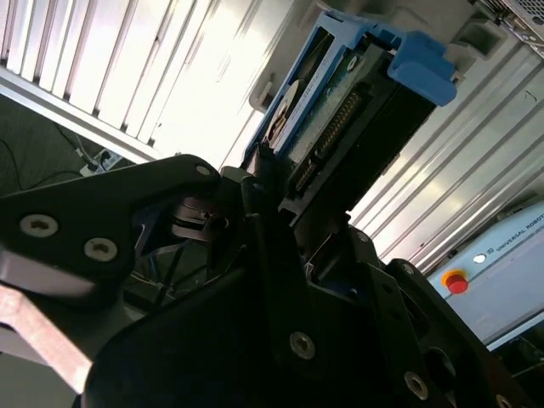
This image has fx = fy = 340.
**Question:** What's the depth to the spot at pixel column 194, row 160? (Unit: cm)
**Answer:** 11.2 centimeters

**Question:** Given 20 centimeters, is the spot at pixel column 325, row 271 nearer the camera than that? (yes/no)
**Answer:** yes

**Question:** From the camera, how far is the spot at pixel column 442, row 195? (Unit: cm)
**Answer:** 49.2 centimeters

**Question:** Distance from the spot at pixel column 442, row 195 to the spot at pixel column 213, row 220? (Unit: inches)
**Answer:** 18.4 inches

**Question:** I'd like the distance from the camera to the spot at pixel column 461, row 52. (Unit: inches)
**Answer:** 14.9 inches

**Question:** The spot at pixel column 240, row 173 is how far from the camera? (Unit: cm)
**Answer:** 12.9 centimeters

